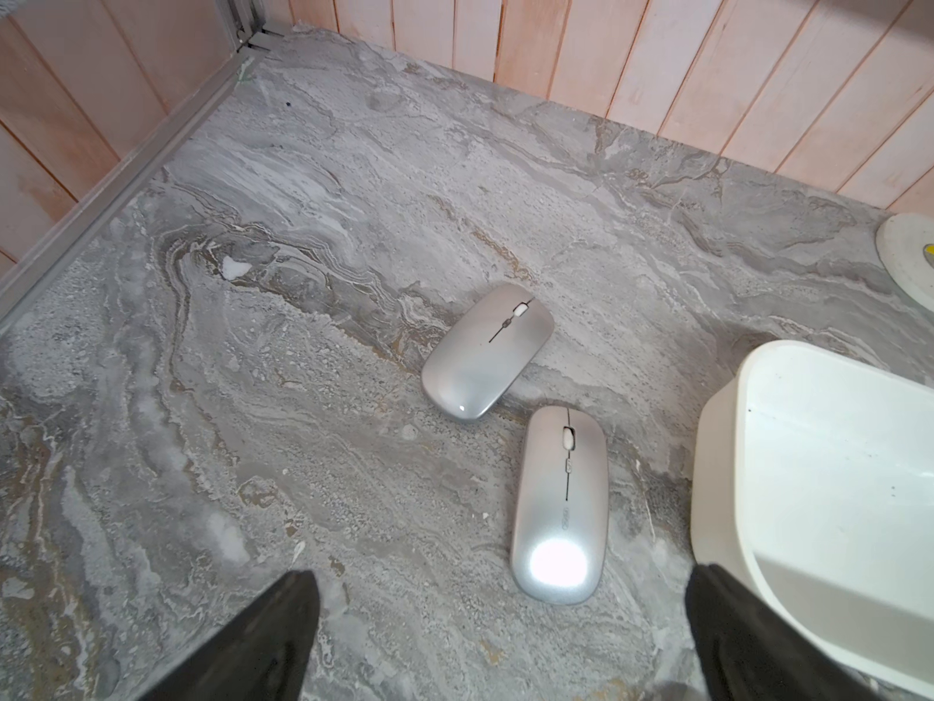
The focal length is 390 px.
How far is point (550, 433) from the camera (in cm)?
25.2
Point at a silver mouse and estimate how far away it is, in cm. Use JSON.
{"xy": [557, 558], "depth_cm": 21.8}
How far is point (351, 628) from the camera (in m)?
0.209
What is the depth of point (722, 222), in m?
0.387
